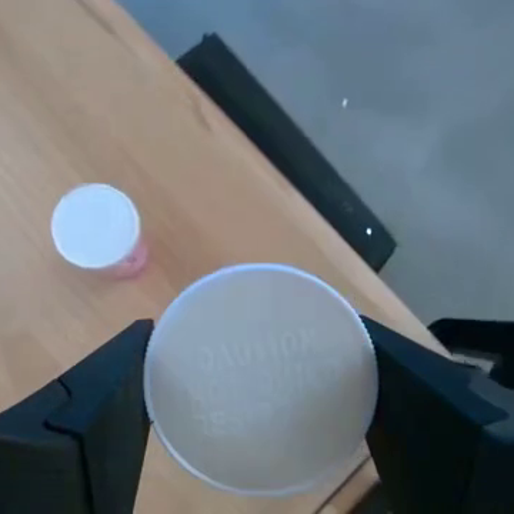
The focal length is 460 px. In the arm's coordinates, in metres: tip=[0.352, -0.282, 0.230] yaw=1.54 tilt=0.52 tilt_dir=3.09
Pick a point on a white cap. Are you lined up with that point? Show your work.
White cap: pixel (261, 374)
Spot straight below the gripper: (256, 336)
Offset right in the image ≈ -0.001 m
Offset up in the image ≈ -0.007 m
Image right, in the arm's axes = (cos(yaw), sin(yaw)) = (cos(1.54), sin(1.54)) = (0.031, 1.000)
Image up, in the arm's axes = (-sin(yaw), cos(yaw)) = (-1.000, 0.031)
Move = offset right * image right + offset up * image up = -0.001 * (0.031, 1.000) + (-0.007) * (-1.000, 0.031) = (0.007, -0.001) m
Goal = tip + move = (0.352, -0.282) + (0.007, -0.001) = (0.359, -0.283) m
Distance to move = sqrt(0.007^2 + (-0.001)^2) = 0.007 m
Lined up (within 0.02 m)? 0.007 < 0.02, so yes
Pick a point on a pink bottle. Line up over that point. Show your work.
Pink bottle: pixel (96, 227)
Spot straight below the gripper: (256, 336)
Offset right in the image ≈ -0.045 m
Offset up in the image ≈ 0.032 m
Image right, in the arm's axes = (cos(yaw), sin(yaw)) = (cos(1.54), sin(1.54)) = (0.031, 1.000)
Image up, in the arm's axes = (-sin(yaw), cos(yaw)) = (-1.000, 0.031)
Move = offset right * image right + offset up * image up = -0.045 * (0.031, 1.000) + 0.032 * (-1.000, 0.031) = (-0.033, -0.044) m
Goal = tip + move = (0.352, -0.282) + (-0.033, -0.044) = (0.319, -0.326) m
Distance to move = sqrt((-0.033)^2 + (-0.044)^2) = 0.055 m
Lined up before the move (within 0.02 m)? 0.055 >= 0.02, so no
